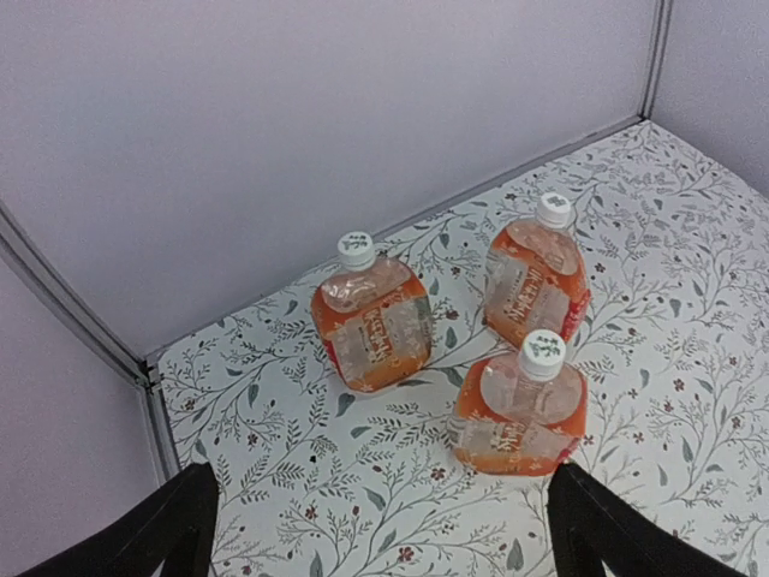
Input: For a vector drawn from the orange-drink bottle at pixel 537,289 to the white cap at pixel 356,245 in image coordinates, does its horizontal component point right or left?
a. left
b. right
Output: a
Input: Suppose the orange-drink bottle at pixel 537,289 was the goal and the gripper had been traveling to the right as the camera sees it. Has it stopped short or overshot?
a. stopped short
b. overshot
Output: a
